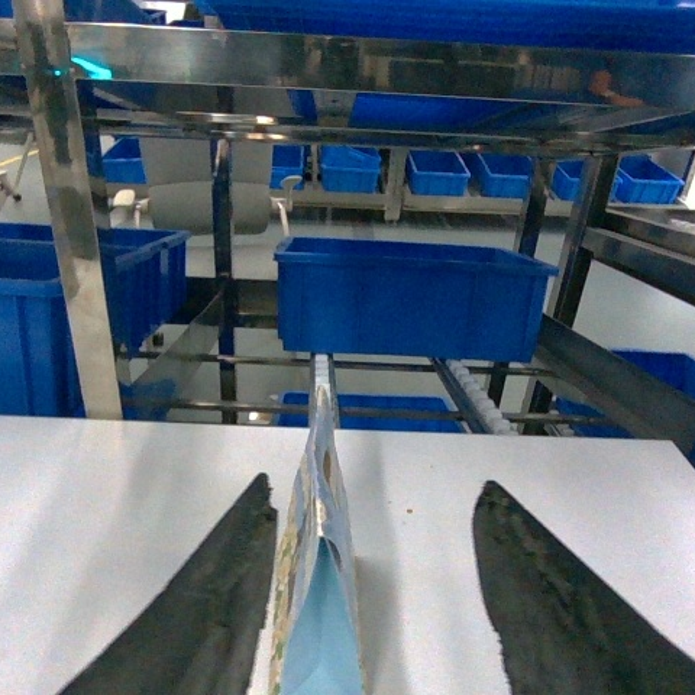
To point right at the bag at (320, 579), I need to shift 13mm left and 157mm down.
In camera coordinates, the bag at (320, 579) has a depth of 274mm.
